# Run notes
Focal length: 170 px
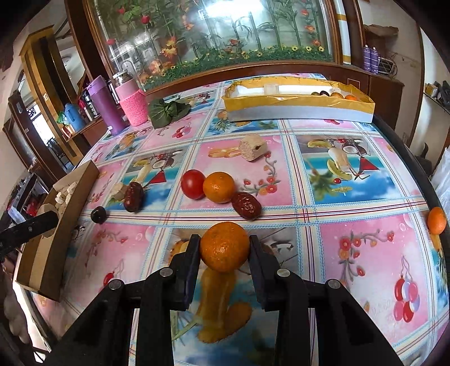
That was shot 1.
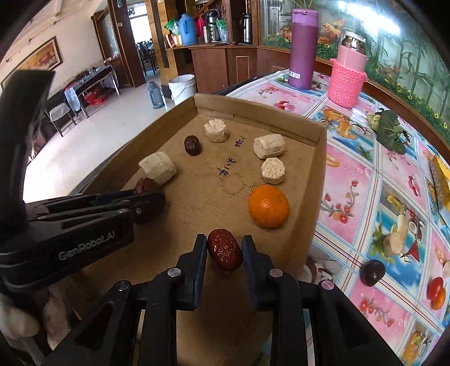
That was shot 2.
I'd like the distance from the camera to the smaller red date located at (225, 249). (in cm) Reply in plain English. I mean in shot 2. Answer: Roughly 11.2 cm.
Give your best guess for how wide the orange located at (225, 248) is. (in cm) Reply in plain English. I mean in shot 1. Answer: 3.5 cm, roughly.
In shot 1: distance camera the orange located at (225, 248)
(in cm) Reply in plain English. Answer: Roughly 10.7 cm from the viewpoint.
